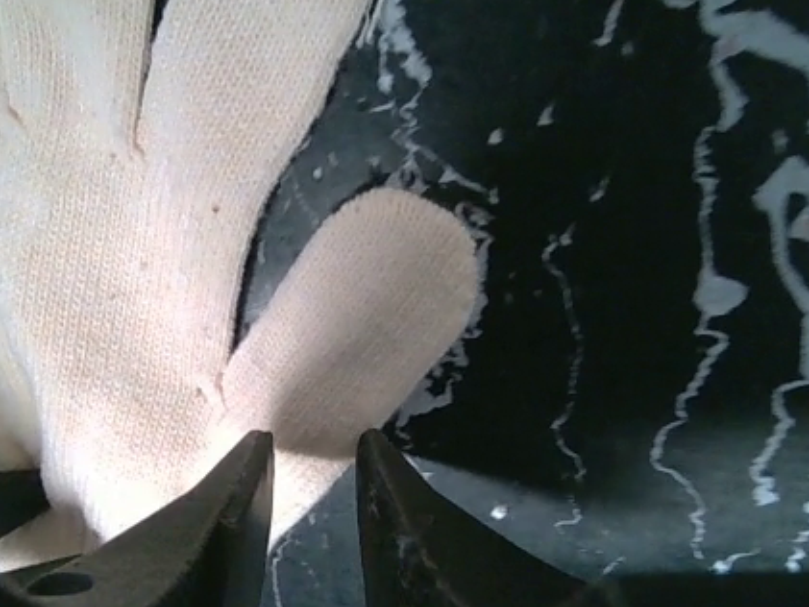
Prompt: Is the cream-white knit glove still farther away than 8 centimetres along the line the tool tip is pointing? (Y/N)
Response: N

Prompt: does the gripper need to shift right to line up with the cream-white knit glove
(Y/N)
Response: N

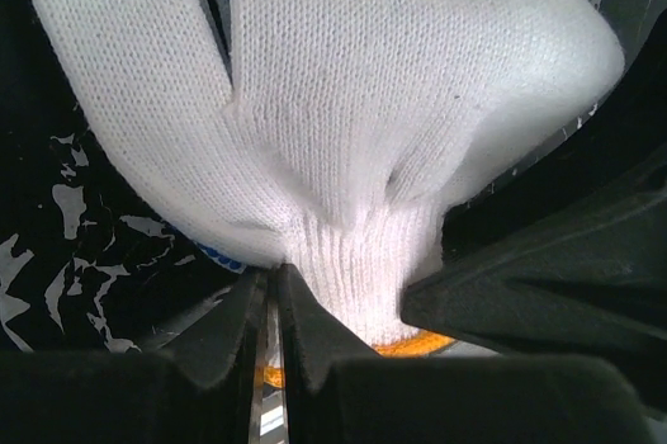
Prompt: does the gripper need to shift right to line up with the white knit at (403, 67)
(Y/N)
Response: Y

